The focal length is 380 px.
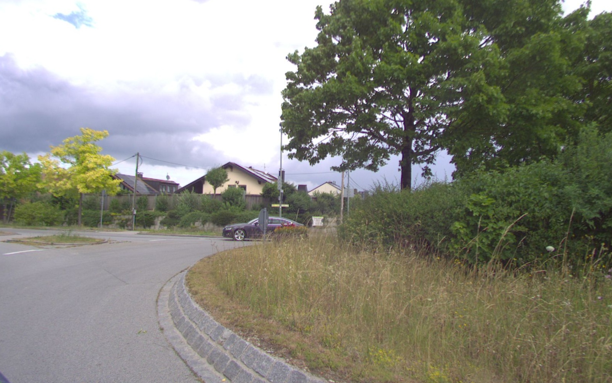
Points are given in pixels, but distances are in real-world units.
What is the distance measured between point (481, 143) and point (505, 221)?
9.05 feet

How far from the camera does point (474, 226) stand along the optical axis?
611cm

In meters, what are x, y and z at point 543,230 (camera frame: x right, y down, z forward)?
(3.46, 0.55, 5.64)

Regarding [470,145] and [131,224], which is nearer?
[470,145]

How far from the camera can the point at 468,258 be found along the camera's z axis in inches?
240

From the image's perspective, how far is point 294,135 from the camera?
1115cm

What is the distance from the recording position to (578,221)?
5.35 m

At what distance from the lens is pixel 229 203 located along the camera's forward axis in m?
32.0

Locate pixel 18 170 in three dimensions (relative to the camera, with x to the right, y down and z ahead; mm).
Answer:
(-23693, -1664, 30638)

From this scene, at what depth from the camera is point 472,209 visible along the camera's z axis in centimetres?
605

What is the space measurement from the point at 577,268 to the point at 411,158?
6514 mm

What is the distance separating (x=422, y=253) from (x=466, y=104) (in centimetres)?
359

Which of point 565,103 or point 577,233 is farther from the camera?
point 565,103

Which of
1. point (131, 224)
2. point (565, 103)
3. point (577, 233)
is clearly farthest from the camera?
point (131, 224)

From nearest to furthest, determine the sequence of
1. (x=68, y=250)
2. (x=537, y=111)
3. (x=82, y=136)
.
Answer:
(x=537, y=111) < (x=68, y=250) < (x=82, y=136)

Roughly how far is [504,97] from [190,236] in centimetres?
2176

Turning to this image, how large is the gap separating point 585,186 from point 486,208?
50.7 inches

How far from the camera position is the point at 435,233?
21.4 ft

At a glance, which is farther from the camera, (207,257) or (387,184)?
(207,257)

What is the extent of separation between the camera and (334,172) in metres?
13.4

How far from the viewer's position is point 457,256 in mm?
6238

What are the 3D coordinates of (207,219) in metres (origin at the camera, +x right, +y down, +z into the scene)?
(-7.98, 2.17, 30.52)

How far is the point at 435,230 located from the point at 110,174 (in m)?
26.8
